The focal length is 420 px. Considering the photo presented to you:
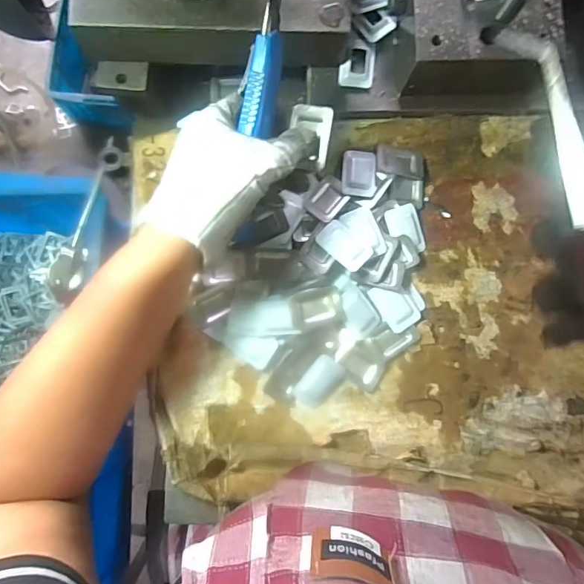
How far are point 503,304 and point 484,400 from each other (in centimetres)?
7.7

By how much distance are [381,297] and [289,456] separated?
0.139 meters

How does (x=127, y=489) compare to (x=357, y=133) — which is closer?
(x=357, y=133)

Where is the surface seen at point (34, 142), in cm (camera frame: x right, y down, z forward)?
(-76.0, -44.0, 117.6)

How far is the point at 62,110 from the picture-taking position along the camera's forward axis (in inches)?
45.98

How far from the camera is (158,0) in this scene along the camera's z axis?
0.290 metres

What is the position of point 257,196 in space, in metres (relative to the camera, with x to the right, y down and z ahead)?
(-0.021, -0.057, 0.249)

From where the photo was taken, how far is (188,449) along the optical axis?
0.312m

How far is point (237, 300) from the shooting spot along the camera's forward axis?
1.047ft

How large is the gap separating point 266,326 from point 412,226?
0.466ft

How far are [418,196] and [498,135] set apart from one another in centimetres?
7.8

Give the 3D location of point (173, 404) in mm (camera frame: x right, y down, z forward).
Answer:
(-92, 86, 316)

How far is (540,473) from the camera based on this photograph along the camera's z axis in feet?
1.128

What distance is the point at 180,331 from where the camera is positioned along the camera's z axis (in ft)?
1.086

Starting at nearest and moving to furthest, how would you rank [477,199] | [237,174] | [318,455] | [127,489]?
[237,174] < [318,455] < [477,199] < [127,489]

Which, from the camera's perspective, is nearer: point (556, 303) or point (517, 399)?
point (556, 303)

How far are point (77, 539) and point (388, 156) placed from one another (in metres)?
0.349

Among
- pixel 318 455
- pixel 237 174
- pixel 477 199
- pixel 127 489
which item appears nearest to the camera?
pixel 237 174

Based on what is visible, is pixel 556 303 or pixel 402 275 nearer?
pixel 556 303

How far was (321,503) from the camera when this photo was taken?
258 mm

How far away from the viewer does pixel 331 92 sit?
33.9 cm

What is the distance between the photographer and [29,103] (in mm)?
1215

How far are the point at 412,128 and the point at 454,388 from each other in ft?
0.689
